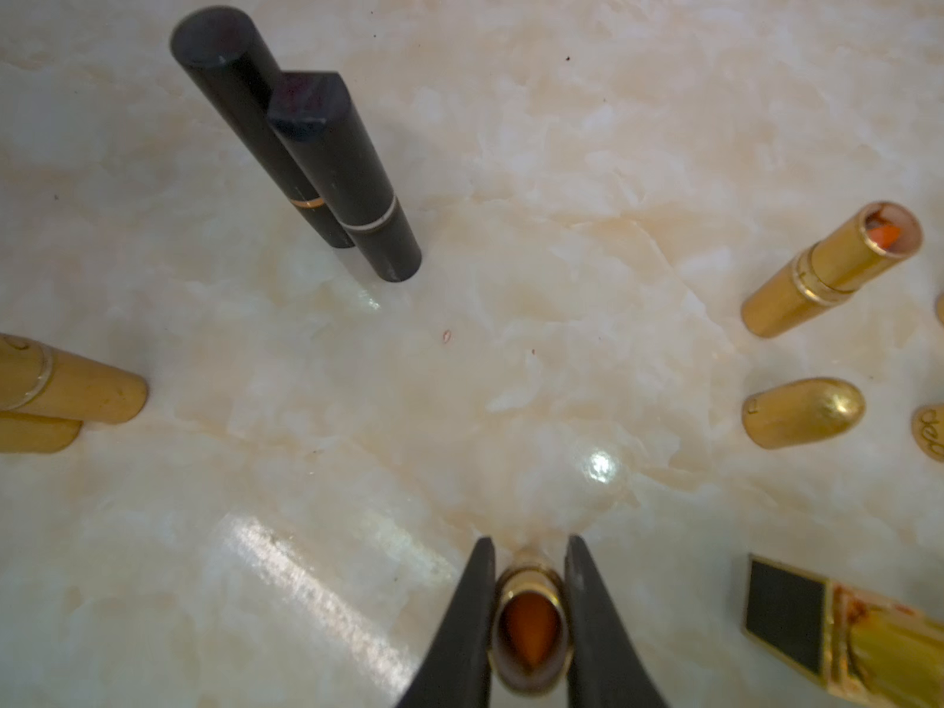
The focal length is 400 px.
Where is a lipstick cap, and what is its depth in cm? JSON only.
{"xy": [810, 409], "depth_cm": 11.7}
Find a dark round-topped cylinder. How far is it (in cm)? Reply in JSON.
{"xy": [311, 114], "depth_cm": 9.3}
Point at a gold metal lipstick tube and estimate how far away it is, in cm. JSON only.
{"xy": [878, 239], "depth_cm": 10.5}
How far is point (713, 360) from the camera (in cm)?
15.3
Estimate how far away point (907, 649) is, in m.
0.083
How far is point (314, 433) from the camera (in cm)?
14.3
